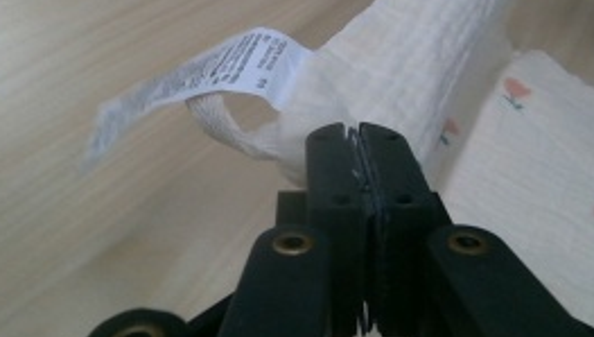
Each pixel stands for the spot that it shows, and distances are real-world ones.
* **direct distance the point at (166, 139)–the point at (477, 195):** 6 inches
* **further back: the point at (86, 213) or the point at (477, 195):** The point at (477, 195)
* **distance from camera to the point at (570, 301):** 9 inches
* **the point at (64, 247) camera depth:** 8 inches
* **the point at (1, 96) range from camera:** 9 inches
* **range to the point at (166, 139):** 9 inches
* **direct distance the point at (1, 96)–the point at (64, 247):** 4 inches
